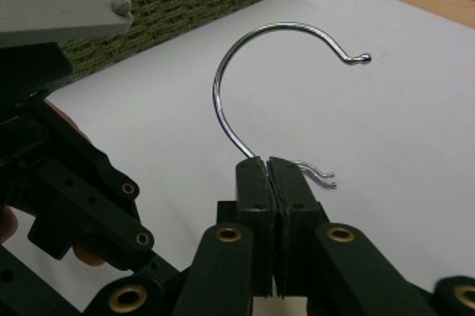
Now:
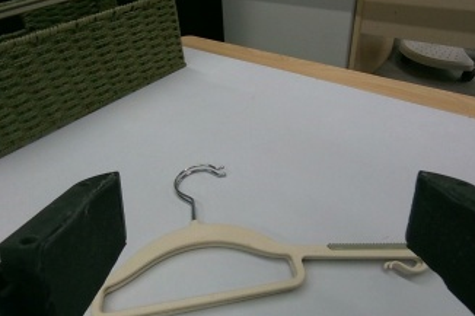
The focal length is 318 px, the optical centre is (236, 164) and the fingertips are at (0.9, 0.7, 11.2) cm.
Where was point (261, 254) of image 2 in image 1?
out of view
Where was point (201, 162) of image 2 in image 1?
[303, 158]
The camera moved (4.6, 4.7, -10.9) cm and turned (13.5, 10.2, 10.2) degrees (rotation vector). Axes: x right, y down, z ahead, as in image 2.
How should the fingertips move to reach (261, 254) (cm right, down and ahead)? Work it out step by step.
In image 1: out of view, so can't triangulate
Estimated depth: about 25.2 cm
Right of the camera = (x - centre x) * depth / focal length = (261 - 236) * 25.2 / 318 = 2.0 cm
Down from the camera = (y - centre y) * depth / focal length = (254 - 164) * 25.2 / 318 = 7.1 cm
From the fingertips = (right, down, depth) - fingertips = (2.0, 7.1, 25.2) - (0.9, 0.7, 11.2) = (1.1, 6.4, 14.0) cm
Between the fingers? no
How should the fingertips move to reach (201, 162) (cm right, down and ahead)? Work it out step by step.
In image 1: (303, 158)
Lens distortion: small
Without the rotation = (303, 158) rotated by (-13.5, -10.2, -10.2) degrees = (251, 226)
Disparity in y = 226 - 162 = 64 px
Pixels from centre = 226 - 164 = 62 px
Depth = (focal length * move down - pixels from centre * move ahead) / disparity = (318 * 4.7 - 62 * (-10.9)) / 64 = (1494.6 - (-675.8)) / 64 = 2170.4 / 64 = 33.9 cm
Right of the camera = (x - centre x) * depth / focal length = (201 - 236) * 33.9 / 318 = -3.7 cm
Down from the camera = (y - centre y) * depth / focal length = (162 - 164) * 33.9 / 318 = -0.2 cm
From the fingertips = (right, down, depth) - fingertips = (-3.7, -0.2, 33.9) - (0.9, 0.7, 11.2) = (-4.6, -0.9, 22.7) cm
Between the fingers? no
